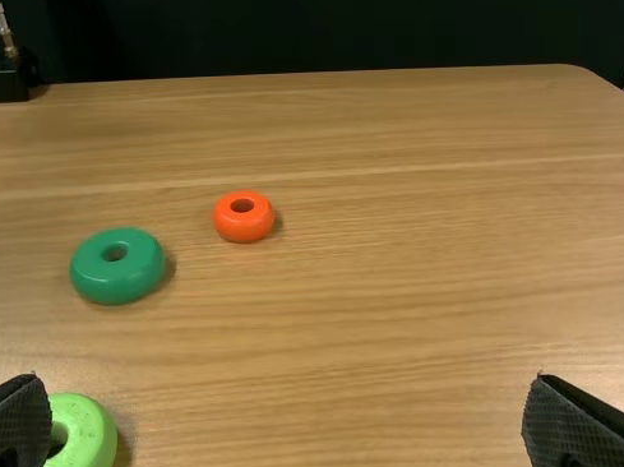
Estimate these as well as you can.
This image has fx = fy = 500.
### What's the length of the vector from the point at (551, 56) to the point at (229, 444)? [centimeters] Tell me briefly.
That's roughly 76.4 centimeters.

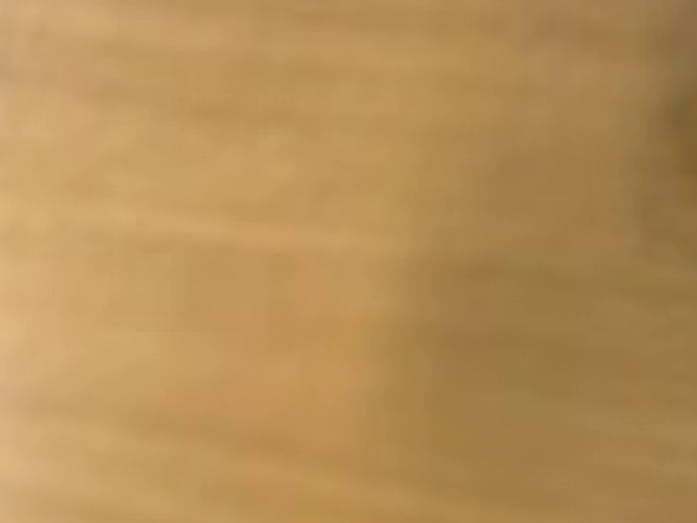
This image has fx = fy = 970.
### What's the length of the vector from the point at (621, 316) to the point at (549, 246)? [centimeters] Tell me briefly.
That's roughly 2.2 centimeters.

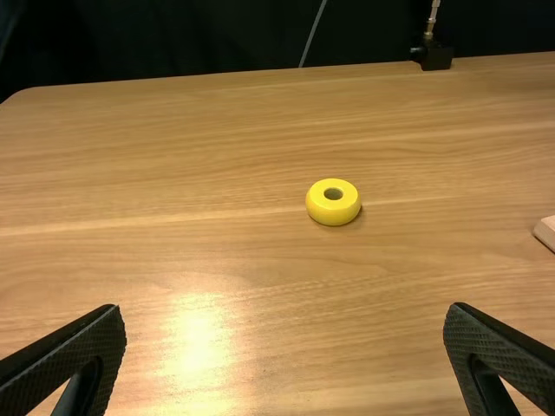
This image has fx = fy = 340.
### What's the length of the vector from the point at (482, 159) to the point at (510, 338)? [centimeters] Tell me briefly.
That's roughly 34.8 centimeters.

